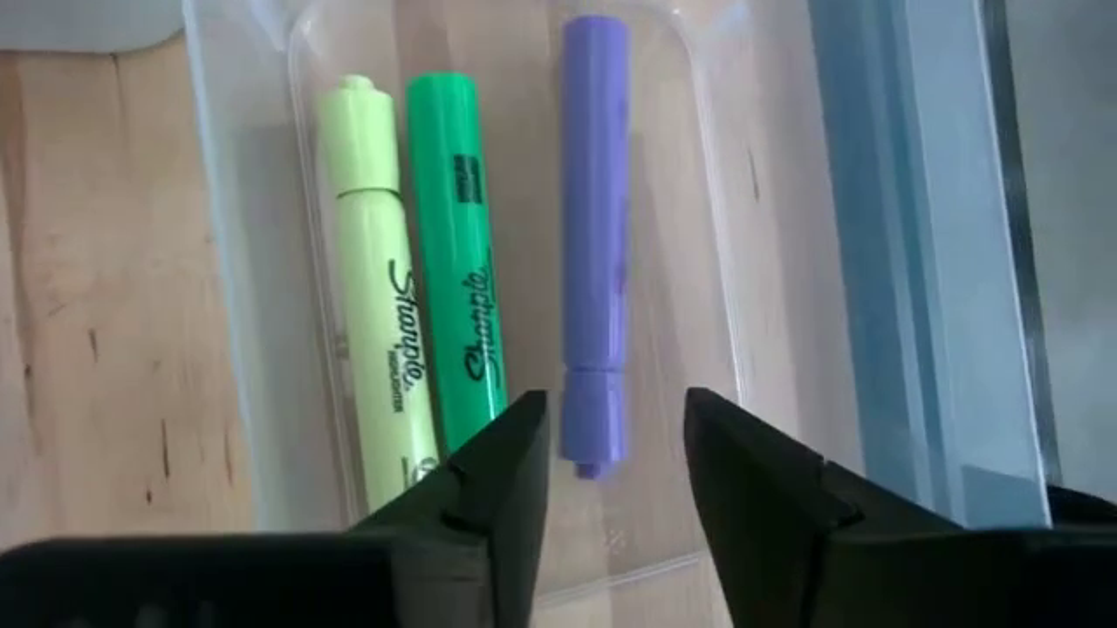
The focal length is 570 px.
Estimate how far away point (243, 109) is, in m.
0.141
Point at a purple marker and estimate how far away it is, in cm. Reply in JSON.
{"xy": [594, 245], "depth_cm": 11.2}
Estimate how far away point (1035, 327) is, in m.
0.212
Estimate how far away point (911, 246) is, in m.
0.178
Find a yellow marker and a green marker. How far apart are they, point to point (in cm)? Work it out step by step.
Yellow marker: at (374, 299), depth ~ 13.2 cm
Green marker: at (461, 278), depth ~ 13.5 cm
Difference across the image ~ 2.0 cm
Depth difference = 13.5 - 13.2 = 0.3 cm
Total distance = sqrt(difference across the image**2 + depth difference**2) = sqrt(2.0**2 + 0.3**2) = 2.0 cm
